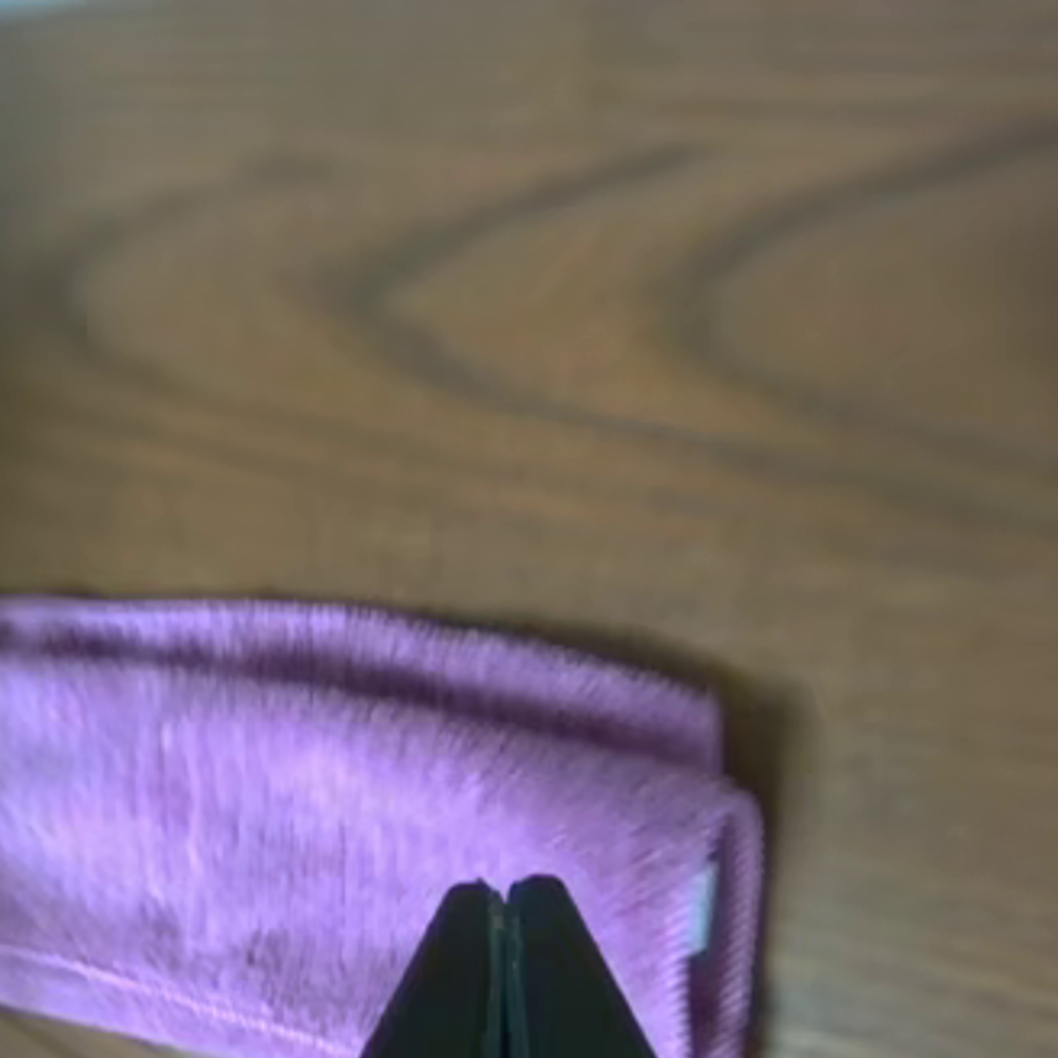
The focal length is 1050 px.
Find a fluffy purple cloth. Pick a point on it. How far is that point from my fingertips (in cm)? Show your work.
Where the fingertips would meet: pixel (488, 960), depth: about 9.5 cm
Fluffy purple cloth: pixel (117, 811), depth: about 27.4 cm
Ahead = object depth - fingertip depth = 27.4 - 9.5 = 17.9 cm
Right of the fingertips: about -9.8 cm
Down from the fingertips: about 2.7 cm
Total distance = sqrt(ahead^2 + right^2 + down^2) = sqrt(17.9^2 + (-9.8)^2 + 2.7^2) = 20.6 cm
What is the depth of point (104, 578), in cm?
30.5
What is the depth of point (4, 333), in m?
0.33
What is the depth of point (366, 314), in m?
0.28
